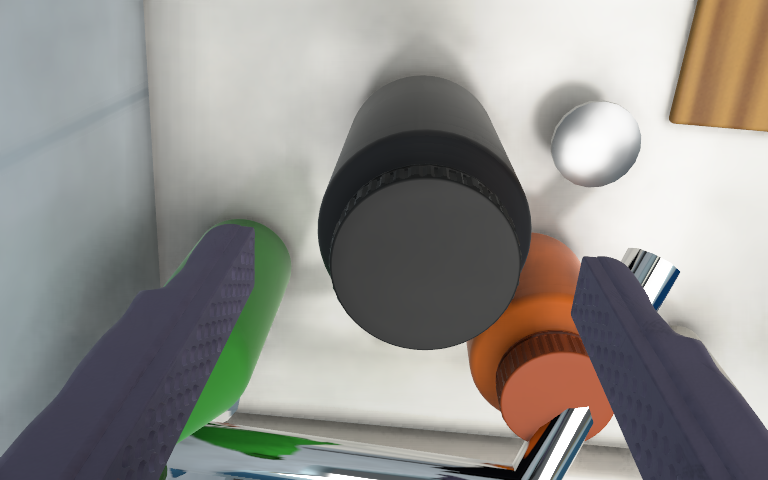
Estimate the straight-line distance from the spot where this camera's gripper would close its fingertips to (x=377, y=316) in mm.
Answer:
99

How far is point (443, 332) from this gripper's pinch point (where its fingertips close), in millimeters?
102

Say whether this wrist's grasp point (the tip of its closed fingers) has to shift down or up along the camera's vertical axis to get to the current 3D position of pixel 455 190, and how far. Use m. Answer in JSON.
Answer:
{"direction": "up", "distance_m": 0.026}

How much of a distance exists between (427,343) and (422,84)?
162 mm

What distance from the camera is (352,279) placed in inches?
10.14

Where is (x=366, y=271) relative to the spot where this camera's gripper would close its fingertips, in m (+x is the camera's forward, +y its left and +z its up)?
(0.088, 0.015, -0.004)

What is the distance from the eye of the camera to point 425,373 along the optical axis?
1.592 feet

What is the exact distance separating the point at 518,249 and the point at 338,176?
0.260 ft

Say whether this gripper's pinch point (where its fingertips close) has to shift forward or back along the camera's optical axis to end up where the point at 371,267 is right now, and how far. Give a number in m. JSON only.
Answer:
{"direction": "forward", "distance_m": 0.087}

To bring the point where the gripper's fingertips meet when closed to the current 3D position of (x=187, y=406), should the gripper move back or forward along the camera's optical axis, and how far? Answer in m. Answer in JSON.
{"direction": "back", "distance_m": 0.048}

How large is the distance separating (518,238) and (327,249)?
80 mm

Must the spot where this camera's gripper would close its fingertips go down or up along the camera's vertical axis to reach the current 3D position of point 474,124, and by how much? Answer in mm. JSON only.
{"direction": "up", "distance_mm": 60}

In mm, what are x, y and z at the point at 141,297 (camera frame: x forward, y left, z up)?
(127, 46, -11)

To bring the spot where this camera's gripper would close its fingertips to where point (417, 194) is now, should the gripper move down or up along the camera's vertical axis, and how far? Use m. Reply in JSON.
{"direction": "up", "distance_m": 0.024}

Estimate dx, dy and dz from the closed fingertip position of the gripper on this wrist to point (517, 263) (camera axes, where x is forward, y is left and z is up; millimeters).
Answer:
(84, -43, -1)

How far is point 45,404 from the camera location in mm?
320

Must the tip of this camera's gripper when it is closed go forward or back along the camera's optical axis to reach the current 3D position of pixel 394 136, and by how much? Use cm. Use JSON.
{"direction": "forward", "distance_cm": 10.0}

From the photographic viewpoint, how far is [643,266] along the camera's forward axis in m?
0.344

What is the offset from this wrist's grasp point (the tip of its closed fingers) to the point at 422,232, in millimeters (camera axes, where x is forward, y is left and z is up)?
(81, -7, 11)

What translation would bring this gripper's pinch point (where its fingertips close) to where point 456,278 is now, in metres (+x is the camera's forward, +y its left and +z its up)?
(0.088, -0.020, -0.007)
